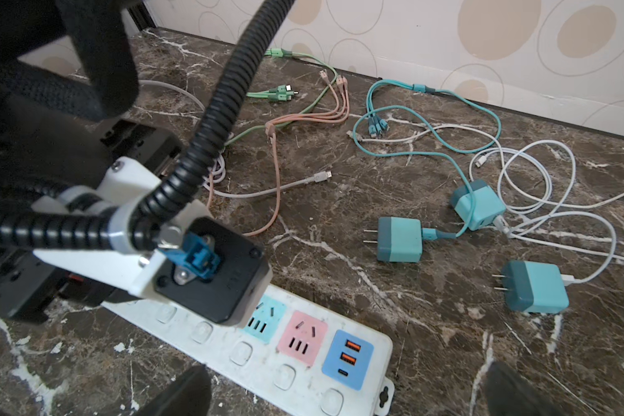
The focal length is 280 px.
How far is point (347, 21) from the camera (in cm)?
48.7
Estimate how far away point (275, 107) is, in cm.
46.2
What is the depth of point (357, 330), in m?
0.239
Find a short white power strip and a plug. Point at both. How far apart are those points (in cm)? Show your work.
Short white power strip: at (304, 357), depth ~ 23.0 cm
Plug: at (532, 281), depth ~ 26.0 cm
Gap across the image ~ 21.3 cm
Depth gap = 26.0 - 23.0 = 3.0 cm
Straight-line distance = sqrt(gap across the image**2 + depth gap**2) = sqrt(21.3**2 + 3.0**2) = 21.5 cm
